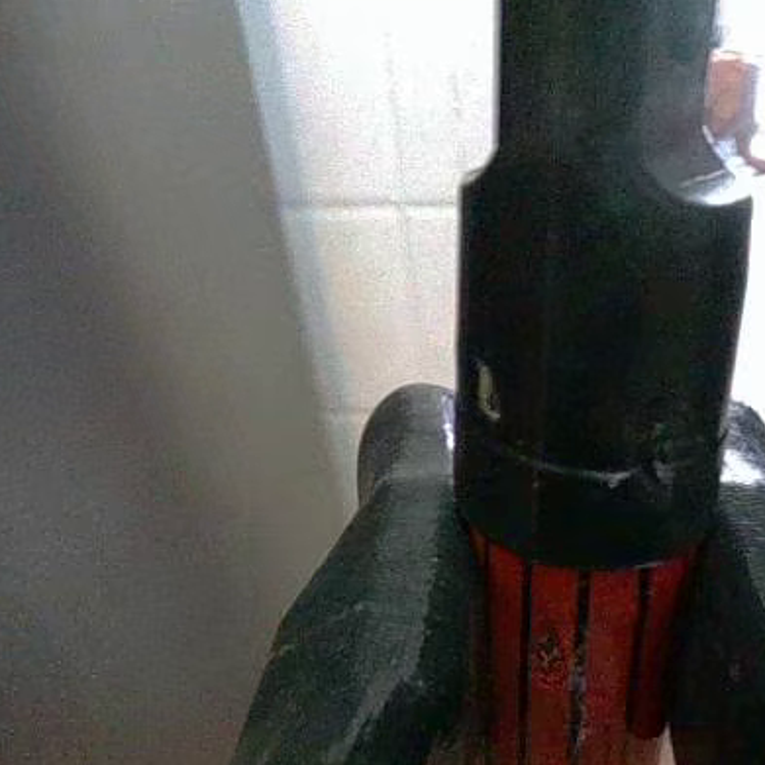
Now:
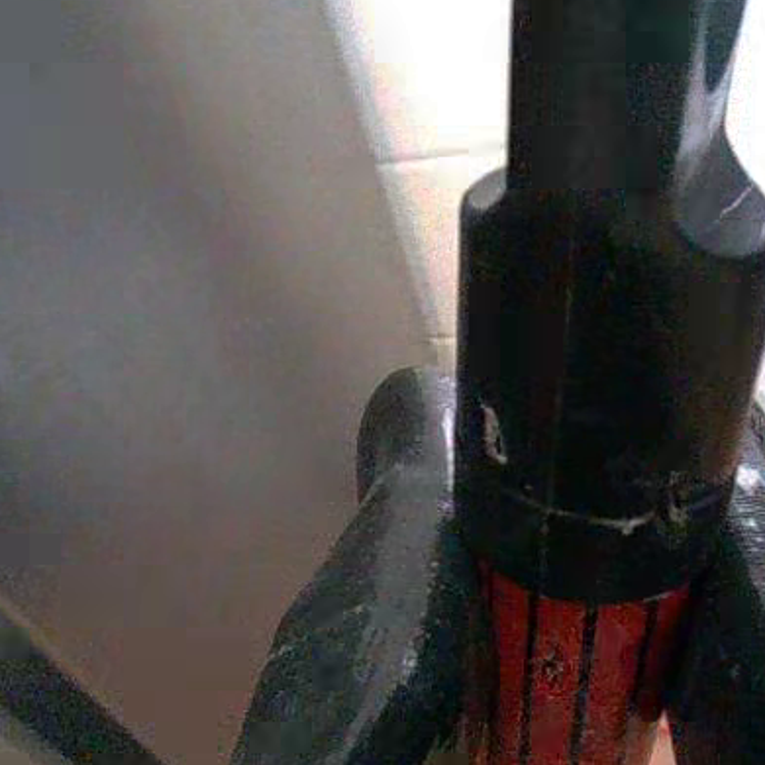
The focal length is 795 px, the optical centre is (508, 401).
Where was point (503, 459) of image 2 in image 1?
on the gripper
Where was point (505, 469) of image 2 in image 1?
on the gripper
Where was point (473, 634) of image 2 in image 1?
on the gripper
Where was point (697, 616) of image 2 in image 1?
on the gripper
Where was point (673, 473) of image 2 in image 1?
on the gripper
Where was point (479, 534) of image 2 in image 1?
on the gripper
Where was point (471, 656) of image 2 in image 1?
on the gripper
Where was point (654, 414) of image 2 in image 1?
on the gripper
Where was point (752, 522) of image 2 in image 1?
on the gripper
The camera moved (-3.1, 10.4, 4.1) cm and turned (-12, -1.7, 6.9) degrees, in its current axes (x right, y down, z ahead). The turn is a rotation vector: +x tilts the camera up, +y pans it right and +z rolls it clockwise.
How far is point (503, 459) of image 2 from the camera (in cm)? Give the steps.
Match in image 1: it moves with the camera, so can't triangulate
Depth by eye ≈ 6.1 cm
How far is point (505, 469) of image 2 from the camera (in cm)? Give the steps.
Match in image 1: it moves with the camera, so can't triangulate
Depth by eye ≈ 6.1 cm
